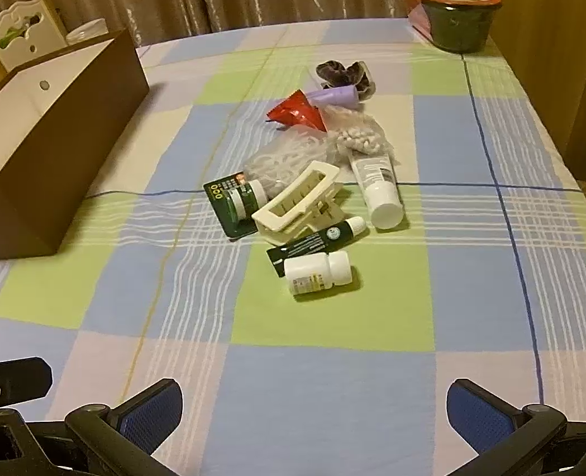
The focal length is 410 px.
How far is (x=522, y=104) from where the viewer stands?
17.70 inches

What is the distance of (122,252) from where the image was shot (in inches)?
15.08

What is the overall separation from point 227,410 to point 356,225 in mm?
178

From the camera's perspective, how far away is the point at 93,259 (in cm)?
38.5

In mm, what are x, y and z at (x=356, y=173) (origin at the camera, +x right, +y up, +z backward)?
(58, 60, -380)

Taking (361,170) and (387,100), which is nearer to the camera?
(361,170)

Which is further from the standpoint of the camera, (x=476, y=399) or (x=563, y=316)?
(x=563, y=316)

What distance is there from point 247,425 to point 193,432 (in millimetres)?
38

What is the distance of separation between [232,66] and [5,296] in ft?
1.516

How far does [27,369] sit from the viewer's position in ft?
0.504

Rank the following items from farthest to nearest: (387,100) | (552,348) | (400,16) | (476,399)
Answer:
(400,16), (387,100), (552,348), (476,399)

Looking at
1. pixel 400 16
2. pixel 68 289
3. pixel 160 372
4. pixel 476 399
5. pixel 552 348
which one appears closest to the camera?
pixel 476 399

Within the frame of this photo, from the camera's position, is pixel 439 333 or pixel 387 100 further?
pixel 387 100

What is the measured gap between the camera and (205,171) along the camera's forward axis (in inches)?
17.56

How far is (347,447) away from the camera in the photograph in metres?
0.234

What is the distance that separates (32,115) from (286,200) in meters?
0.573

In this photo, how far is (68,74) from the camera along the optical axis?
58.8cm

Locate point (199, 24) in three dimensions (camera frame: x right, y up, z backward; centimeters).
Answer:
(-38.7, 88.6, -153.5)

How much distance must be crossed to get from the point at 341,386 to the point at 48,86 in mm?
681

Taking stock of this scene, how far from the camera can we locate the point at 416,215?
0.353m

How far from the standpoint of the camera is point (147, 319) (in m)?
0.325

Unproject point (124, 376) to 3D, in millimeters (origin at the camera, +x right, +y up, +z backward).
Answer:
(-132, -104, -292)

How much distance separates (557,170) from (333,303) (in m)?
0.278
